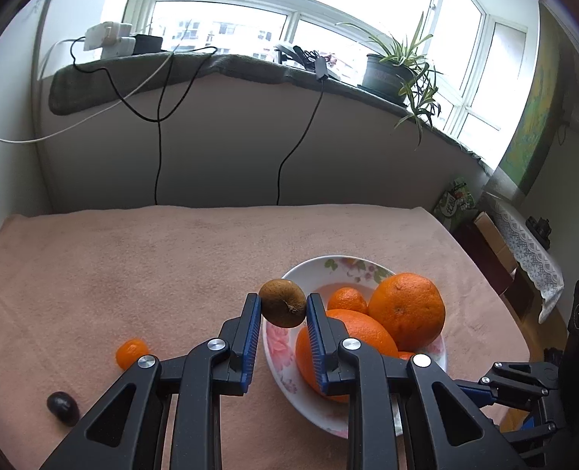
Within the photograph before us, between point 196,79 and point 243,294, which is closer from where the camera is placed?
point 243,294

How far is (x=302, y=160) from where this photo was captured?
445 mm

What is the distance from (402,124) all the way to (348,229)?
35.5cm

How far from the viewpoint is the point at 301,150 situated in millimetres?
431

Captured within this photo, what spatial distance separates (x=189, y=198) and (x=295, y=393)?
0.38 m

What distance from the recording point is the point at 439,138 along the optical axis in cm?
54.9

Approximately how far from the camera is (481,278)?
339mm

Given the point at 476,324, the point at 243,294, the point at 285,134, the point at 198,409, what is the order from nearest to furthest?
the point at 198,409 → the point at 243,294 → the point at 476,324 → the point at 285,134

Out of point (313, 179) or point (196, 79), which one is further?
point (313, 179)

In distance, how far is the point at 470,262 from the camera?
0.37 metres

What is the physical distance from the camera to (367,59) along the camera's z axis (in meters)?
0.47

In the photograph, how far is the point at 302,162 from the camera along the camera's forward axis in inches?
17.66

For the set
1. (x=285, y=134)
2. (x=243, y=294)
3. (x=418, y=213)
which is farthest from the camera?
(x=418, y=213)

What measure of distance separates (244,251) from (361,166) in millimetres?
389

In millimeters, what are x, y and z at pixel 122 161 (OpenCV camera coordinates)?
(-284, -128, 309)

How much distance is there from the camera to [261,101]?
343 mm

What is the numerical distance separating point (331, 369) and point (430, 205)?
886mm

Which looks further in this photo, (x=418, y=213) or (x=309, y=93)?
(x=418, y=213)

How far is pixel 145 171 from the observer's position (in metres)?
0.34

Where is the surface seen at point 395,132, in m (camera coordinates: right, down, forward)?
(0.259, -0.251, 0.486)

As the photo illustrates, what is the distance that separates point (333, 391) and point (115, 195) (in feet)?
1.48

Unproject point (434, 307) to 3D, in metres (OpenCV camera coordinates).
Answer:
(0.119, 0.059, 0.157)

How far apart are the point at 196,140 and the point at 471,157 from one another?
94.0 cm
